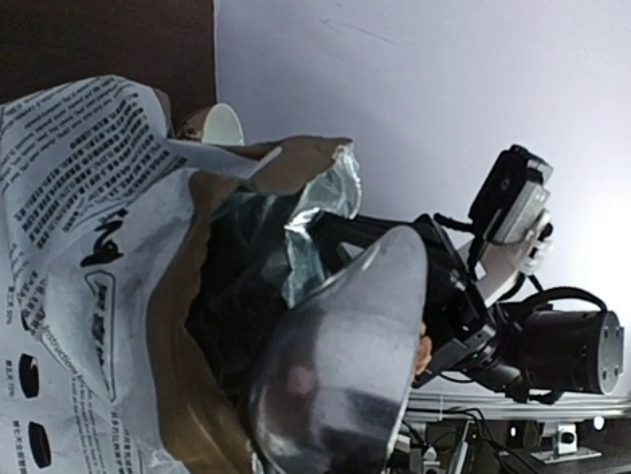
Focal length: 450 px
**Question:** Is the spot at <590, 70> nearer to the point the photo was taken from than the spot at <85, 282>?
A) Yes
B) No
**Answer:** B)

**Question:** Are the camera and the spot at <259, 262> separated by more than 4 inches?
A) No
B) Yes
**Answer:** B)

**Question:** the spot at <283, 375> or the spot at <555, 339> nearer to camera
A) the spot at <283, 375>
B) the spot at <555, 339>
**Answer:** A)

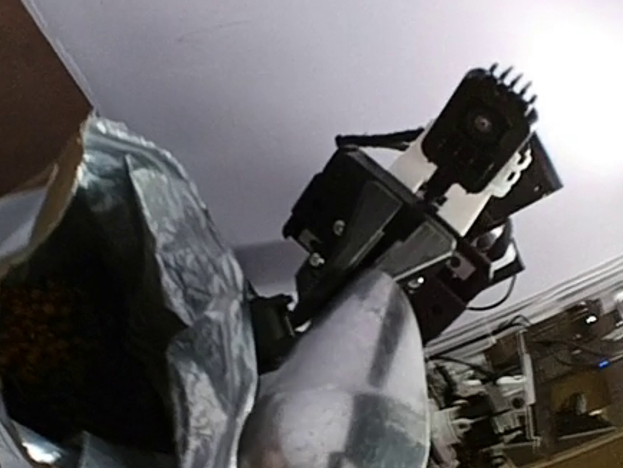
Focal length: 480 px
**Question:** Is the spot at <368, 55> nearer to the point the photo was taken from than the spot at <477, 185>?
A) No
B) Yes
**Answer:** A)

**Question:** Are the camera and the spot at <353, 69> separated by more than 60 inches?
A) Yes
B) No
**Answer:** B)

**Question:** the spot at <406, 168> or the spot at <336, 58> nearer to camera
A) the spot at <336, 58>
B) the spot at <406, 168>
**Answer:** B)

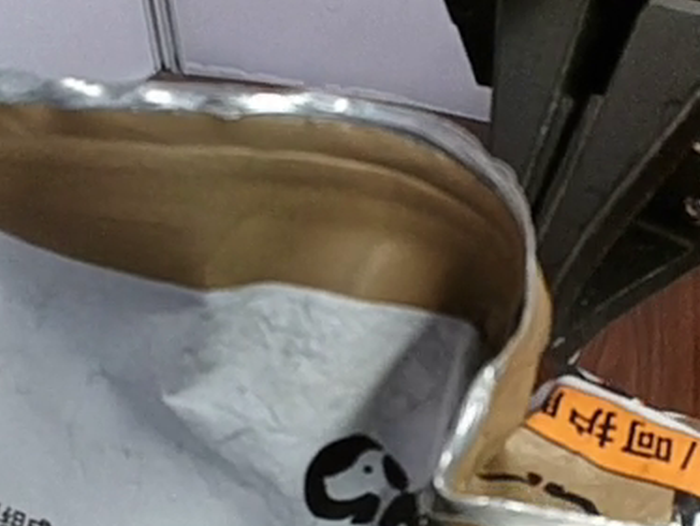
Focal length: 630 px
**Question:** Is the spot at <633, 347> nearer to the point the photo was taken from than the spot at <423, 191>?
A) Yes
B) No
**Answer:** B)

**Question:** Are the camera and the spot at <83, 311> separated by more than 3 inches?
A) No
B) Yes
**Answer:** B)

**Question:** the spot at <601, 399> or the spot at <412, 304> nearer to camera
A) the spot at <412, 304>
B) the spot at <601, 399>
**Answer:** A)

